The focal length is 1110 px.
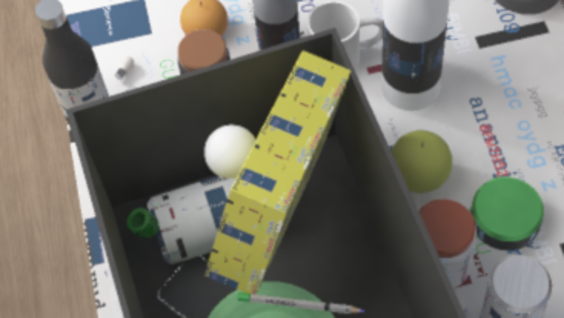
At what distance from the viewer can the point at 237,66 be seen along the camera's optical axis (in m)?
1.20

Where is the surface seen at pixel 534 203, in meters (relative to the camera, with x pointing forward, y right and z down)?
(1.297, 0.296, 0.053)

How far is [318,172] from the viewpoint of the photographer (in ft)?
4.50

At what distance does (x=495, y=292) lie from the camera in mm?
1154

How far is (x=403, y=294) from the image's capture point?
4.217 feet

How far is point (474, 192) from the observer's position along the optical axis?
134.8 centimetres

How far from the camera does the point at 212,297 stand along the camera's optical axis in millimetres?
1290

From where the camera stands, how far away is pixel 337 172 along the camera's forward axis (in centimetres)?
137.0

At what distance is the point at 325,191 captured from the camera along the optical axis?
4.456 feet

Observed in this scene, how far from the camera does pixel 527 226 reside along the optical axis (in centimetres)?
128.3
